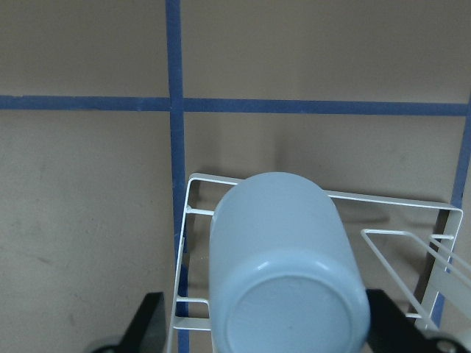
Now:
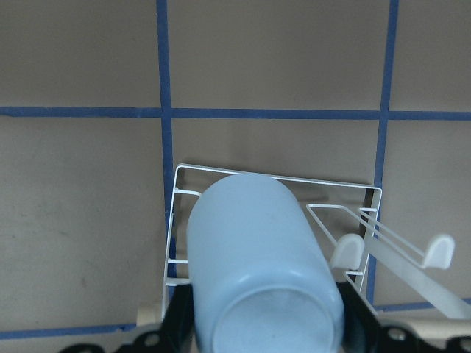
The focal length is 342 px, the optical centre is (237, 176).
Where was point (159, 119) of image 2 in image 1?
[167, 113]
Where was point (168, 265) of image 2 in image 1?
[177, 303]
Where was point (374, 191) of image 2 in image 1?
[451, 213]
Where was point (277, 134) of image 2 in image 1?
[325, 136]
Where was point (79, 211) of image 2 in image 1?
[62, 233]
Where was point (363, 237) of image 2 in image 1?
[429, 268]
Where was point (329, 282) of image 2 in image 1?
moved
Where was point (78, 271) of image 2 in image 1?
[64, 306]
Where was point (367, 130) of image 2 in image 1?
[448, 130]
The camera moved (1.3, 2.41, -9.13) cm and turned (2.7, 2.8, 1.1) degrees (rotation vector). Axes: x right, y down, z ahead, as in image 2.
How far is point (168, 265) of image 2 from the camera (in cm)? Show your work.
In image 1: (177, 303)
Lens distortion: small
With the camera's turn undone = (177, 303) rotated by (-2.7, -2.8, -1.1) degrees = (161, 324)
Parallax in y = 324 - 265 = 59 px
Pixels from centre = 324 - 176 = 148 px
Depth = (focal length × move down - pixels from centre × move ahead) / parallax = (342 × 2.41 - 148 × (-9.13)) / 59 = (824.22 - (-1351.24)) / 59 = 2175.46 / 59 = 36.9 cm
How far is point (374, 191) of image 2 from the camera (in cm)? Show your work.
In image 1: (451, 213)
Lens distortion: small
With the camera's turn undone = (451, 213) rotated by (-2.7, -2.8, -1.1) degrees = (430, 224)
Parallax in x = 430 - 374 = 56 px
Pixels from centre = 430 - 237 = 193 px
Depth = (focal length × move right - pixels from centre × move ahead) / parallax = (342 × 1.3 - 193 × (-9.13)) / 56 = (444.6 - (-1762.09)) / 56 = 2206.69 / 56 = 39.4 cm
